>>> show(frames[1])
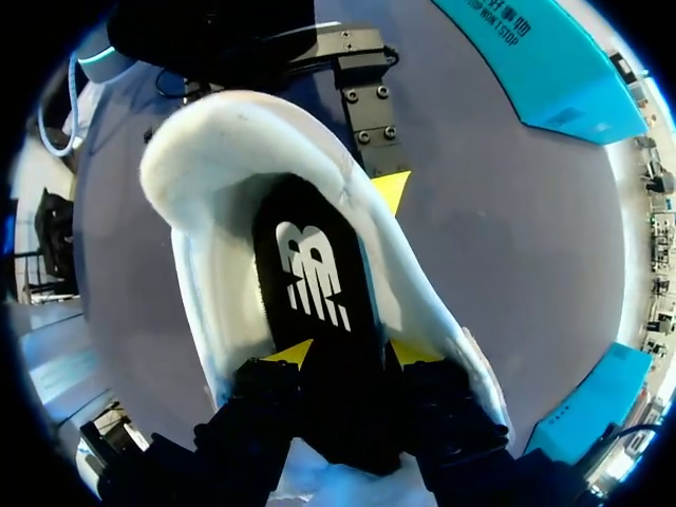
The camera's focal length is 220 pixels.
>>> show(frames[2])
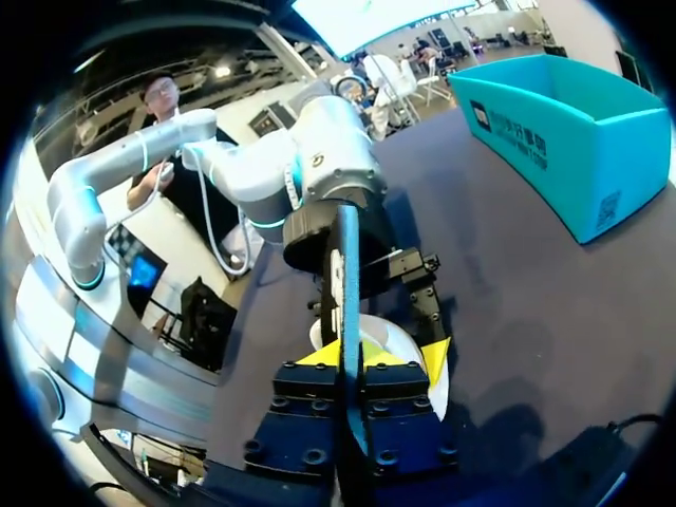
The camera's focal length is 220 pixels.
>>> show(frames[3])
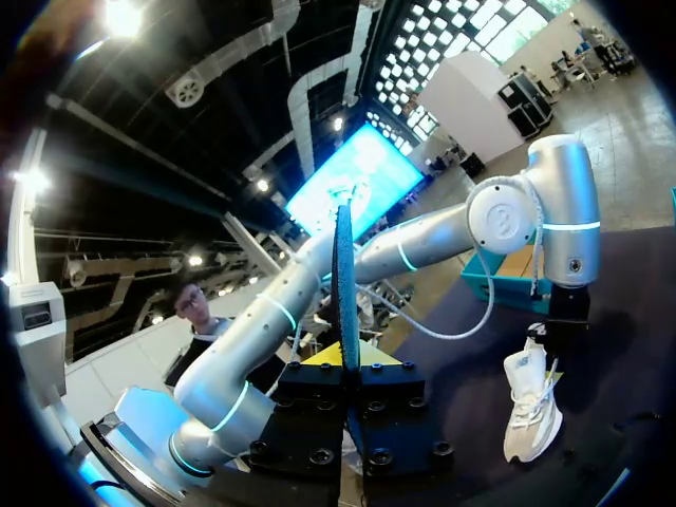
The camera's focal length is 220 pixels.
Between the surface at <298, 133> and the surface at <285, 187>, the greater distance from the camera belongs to the surface at <285, 187>.
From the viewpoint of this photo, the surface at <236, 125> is 418.2 cm away.
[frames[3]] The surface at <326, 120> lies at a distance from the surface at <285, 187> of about 268.7 cm.
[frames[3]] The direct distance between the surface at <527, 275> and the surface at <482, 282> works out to 18.8 cm.
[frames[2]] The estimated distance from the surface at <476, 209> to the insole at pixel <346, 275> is 25.2 cm.
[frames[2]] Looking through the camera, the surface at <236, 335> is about 42.7 cm away.
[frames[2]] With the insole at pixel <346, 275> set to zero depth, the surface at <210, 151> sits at 29.9 cm.
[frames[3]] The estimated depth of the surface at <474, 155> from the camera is 490.6 cm.
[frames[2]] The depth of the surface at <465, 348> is 18.0 cm.
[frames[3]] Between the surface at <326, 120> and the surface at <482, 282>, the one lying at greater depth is the surface at <326, 120>.
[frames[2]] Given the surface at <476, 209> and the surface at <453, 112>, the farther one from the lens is the surface at <453, 112>.
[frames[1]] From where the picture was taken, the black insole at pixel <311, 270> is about 10.6 cm away.
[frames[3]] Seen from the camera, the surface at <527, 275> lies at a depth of 59.2 cm.
